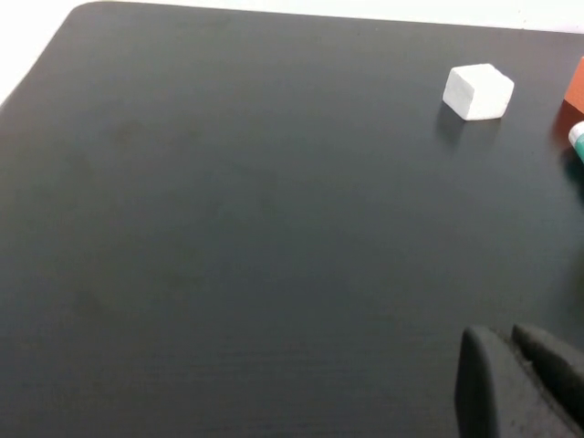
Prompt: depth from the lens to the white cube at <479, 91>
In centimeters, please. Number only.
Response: 39.9

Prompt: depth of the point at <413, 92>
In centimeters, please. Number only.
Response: 44.2

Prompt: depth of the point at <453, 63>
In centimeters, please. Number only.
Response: 49.6

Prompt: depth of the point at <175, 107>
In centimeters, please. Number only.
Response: 38.8

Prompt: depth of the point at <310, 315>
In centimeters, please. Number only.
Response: 25.0

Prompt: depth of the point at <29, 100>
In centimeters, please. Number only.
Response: 37.6

